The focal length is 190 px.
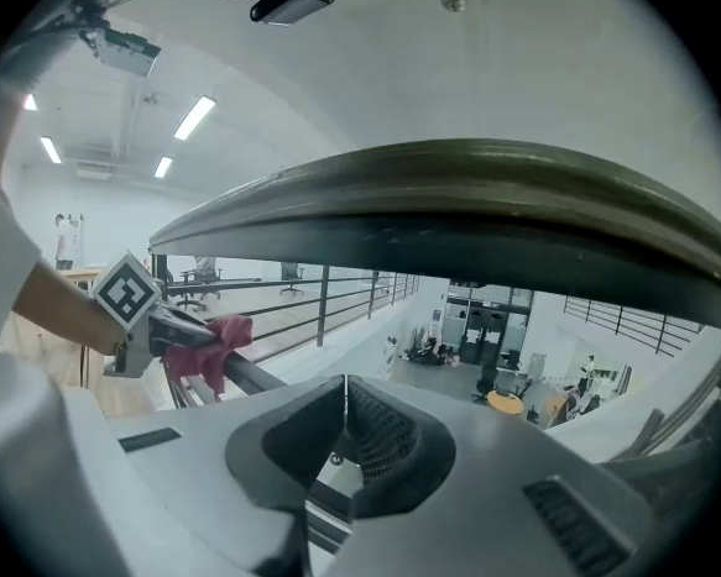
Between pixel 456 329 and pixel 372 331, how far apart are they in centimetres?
630.0

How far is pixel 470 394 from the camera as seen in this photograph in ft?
16.551

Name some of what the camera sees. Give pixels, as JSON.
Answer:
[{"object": "dark handrail", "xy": [471, 216]}]

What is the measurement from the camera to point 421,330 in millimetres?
7424

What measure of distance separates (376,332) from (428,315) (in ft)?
18.349

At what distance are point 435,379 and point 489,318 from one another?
3.333 m

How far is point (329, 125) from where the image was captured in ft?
4.264

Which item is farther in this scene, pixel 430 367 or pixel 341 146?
pixel 430 367

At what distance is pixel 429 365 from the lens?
6895mm

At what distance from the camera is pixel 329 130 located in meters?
1.371

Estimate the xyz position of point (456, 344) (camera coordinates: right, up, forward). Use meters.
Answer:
(4.052, -2.316, 7.272)

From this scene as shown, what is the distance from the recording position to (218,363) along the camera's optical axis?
23.3 centimetres

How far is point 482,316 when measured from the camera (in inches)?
269.76

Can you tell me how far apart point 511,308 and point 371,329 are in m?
7.055

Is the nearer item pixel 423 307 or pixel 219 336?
pixel 219 336

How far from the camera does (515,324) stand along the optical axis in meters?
6.342

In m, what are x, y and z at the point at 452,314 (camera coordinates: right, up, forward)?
(3.773, -1.064, 7.324)

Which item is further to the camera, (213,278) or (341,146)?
(213,278)
